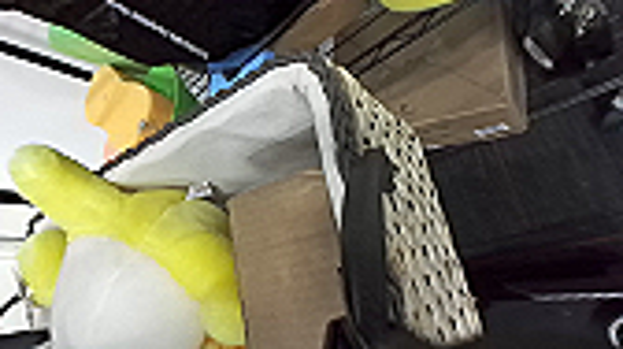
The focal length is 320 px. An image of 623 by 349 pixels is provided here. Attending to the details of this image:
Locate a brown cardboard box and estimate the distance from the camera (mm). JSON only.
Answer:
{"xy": [446, 83], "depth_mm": 543}

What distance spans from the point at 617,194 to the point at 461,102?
1.347 ft

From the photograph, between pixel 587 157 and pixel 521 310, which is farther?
pixel 587 157

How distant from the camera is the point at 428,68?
573mm

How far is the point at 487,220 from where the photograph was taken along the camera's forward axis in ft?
2.550

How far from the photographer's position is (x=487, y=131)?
57.0cm

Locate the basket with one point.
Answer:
(409, 243)

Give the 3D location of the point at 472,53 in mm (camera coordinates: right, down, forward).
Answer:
(276, -200, 522)

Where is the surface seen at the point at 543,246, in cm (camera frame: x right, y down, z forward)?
(52.1, 15.0, 69.6)

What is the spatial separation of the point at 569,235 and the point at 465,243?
205mm

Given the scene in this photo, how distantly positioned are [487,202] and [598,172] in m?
0.213

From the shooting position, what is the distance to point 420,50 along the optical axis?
59.0 centimetres

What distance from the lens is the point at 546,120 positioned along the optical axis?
0.729 metres

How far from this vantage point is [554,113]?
727 mm

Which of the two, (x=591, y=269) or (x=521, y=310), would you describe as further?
(x=591, y=269)

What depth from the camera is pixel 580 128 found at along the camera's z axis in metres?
0.687

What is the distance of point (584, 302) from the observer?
1.459 feet

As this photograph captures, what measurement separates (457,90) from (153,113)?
1.649 feet
